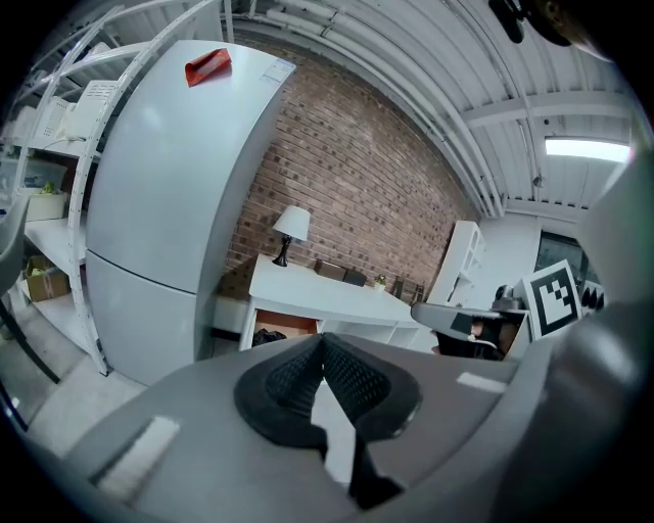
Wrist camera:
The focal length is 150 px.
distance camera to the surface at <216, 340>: 0.957 meters
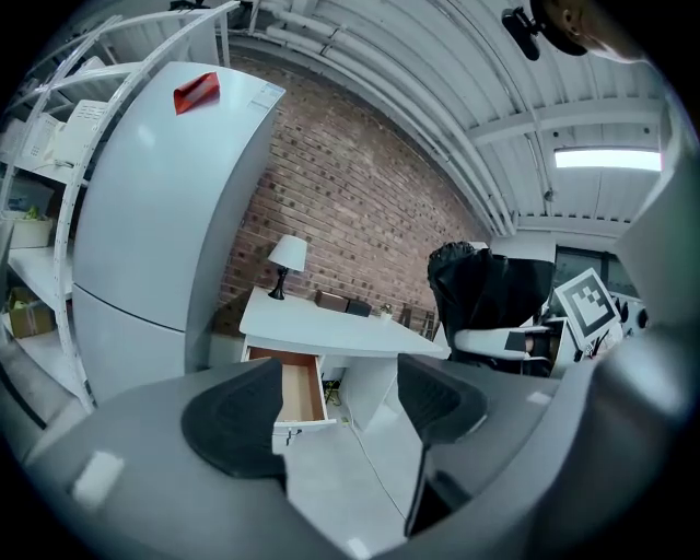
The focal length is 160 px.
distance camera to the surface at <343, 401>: 1.177 meters
